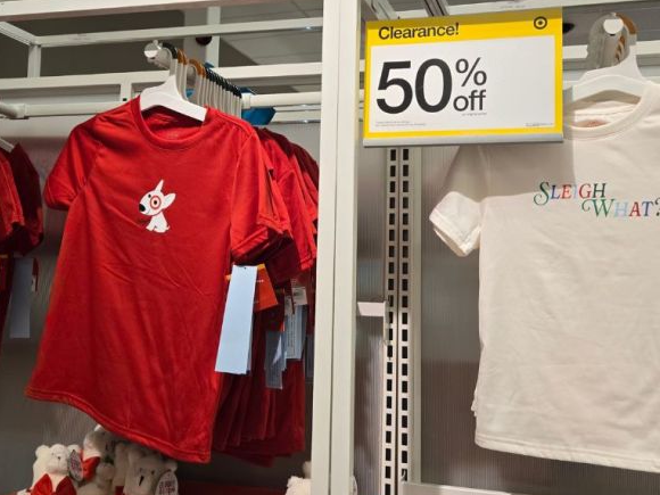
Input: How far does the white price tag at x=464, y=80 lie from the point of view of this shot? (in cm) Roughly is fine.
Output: 93 cm
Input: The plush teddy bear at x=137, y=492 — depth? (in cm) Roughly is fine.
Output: 123 cm
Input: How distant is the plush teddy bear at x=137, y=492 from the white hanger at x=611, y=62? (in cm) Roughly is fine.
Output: 104 cm
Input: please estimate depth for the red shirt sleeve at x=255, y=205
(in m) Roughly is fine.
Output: 1.13 m
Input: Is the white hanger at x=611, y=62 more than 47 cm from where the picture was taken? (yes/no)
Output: yes
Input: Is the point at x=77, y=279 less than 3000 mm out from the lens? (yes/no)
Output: yes
